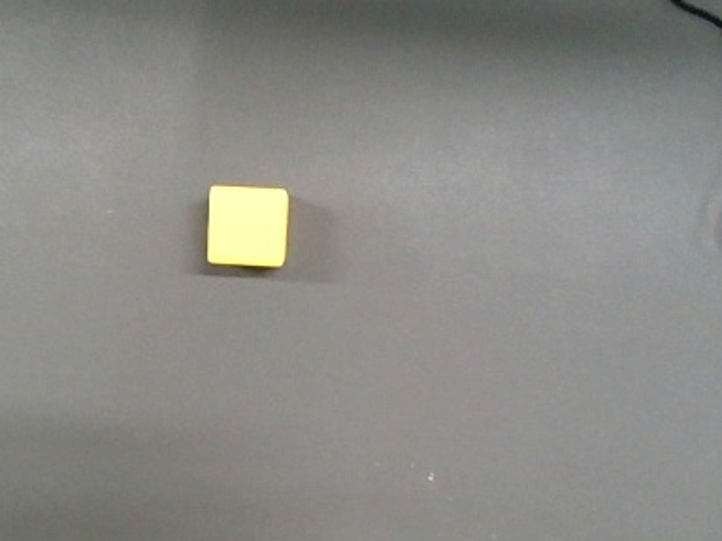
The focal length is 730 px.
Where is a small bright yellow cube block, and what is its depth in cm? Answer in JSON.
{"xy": [247, 217], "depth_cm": 48.2}
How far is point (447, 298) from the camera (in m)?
0.53
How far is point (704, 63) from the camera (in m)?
0.50
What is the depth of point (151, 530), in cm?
57.1
